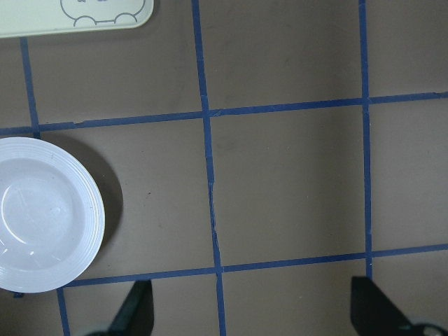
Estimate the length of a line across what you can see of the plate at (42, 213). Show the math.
True span ≈ 20.8 cm
Edge pixels: (52, 144), (52, 290)
Span in the image = 290 - 144 = 146 px
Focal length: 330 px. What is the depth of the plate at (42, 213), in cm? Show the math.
Depth = focal length · true span / span in the image = 330 · 20.8 / 146 = 47.0 cm
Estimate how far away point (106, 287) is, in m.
0.501
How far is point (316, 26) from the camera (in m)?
0.469
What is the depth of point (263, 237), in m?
0.504
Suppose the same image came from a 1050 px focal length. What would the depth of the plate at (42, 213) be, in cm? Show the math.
Depth = focal length · true span / span in the image = 1050 · 20.8 / 146 = 149.6 cm
